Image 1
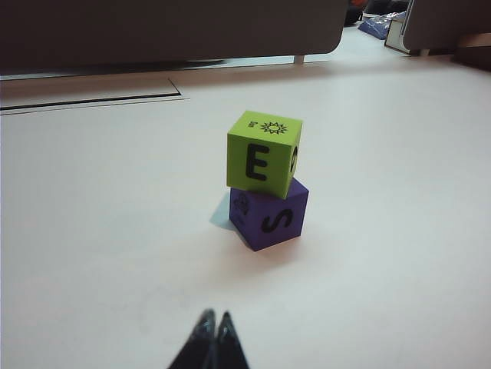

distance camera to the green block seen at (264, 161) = 27 cm
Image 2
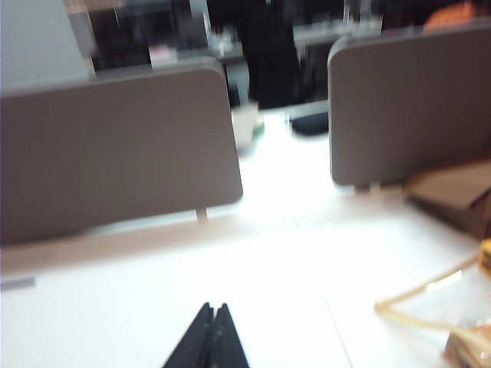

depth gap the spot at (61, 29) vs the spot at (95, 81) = 169 cm
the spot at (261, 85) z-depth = 227 cm
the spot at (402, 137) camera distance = 75 cm
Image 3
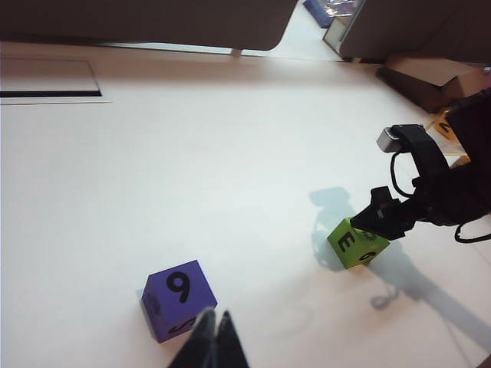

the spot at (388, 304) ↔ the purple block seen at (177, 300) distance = 30 cm
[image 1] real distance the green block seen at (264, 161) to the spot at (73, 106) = 40 cm
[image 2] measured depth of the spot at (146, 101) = 64 cm
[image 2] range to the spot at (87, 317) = 57 cm
